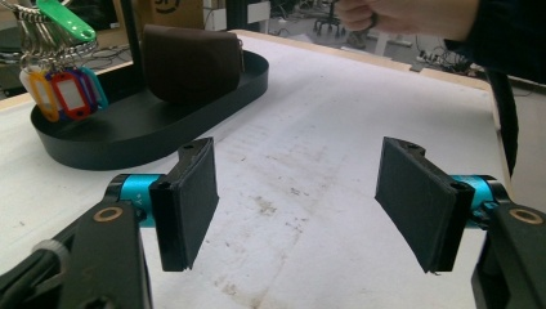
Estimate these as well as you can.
(1) Find the distance between the spot at pixel (502,81) and the spot at pixel (482,211). Report lengths in mm. Reply in plain English.
Solution: Just about 401 mm.
(2) Kindly provide the distance between the spot at pixel (227,214) and the spot at pixel (246,281). Report lengths in mm. Reply in plain English.
Solution: I get 56 mm.
(3) Okay, the spot at pixel (227,214) versus the spot at pixel (366,85): which one's closer to the camera? Reply in plain English.
Solution: The spot at pixel (227,214).
(4) Give me the depth of the spot at pixel (482,211). Report lengths in mm. Reply in plain English.
Solution: It's about 75 mm away.
(5) For this image, determine the depth of the spot at pixel (68,144). Report lengths in mm. Reply in plain English.
Solution: It's roughly 228 mm from the lens.
(6) For the spot at pixel (320,36) and the spot at pixel (246,281), how much farther from the camera is the first? Report lengths in mm. Reply in plain English.
Solution: Roughly 2845 mm farther from the camera.
(7) I'd like the distance from the camera to the spot at pixel (502,81). Report lengths in mm. Reply in plain English.
Solution: Looks like 369 mm.
